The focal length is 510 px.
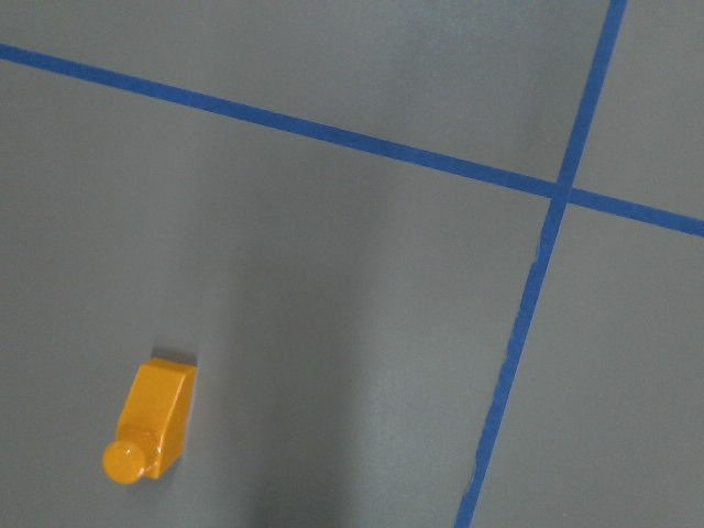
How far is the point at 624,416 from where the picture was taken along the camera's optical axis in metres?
0.326

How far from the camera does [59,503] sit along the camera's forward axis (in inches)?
14.16

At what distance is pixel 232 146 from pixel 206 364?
0.147 m

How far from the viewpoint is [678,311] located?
1.049ft

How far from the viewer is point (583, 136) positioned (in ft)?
1.041

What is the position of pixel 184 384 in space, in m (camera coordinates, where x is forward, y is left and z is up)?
(0.332, 0.110, -0.080)

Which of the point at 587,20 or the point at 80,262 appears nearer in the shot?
the point at 587,20

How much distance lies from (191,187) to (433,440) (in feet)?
0.762

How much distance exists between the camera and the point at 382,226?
0.330 meters

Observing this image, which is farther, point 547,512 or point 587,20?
point 547,512

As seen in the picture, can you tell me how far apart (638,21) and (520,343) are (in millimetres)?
212

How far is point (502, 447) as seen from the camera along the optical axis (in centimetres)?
33.3

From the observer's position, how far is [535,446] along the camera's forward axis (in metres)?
0.332

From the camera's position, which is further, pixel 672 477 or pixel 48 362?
pixel 48 362

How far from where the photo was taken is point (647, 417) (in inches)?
12.80

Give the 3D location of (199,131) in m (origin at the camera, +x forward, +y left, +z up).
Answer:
(0.336, 0.101, 0.086)

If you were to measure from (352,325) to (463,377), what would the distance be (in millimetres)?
80

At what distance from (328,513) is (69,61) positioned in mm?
351

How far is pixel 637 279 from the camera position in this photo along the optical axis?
320 millimetres

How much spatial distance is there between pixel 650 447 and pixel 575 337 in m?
0.086

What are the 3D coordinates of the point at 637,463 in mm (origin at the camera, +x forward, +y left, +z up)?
(327, -183, -130)
